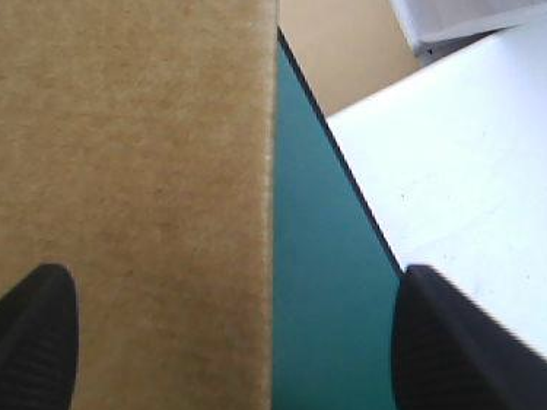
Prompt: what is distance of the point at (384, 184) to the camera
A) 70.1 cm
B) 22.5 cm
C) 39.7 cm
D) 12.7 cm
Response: C)

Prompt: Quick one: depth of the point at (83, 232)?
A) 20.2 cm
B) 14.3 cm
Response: A)

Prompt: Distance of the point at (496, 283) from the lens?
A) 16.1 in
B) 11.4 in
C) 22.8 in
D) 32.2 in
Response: A)

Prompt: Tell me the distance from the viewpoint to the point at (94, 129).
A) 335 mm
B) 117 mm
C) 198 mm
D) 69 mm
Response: C)

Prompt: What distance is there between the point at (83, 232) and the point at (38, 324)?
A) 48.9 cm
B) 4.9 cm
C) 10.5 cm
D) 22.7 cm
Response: C)

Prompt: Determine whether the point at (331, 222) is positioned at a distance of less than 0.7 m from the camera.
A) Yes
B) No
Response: A)

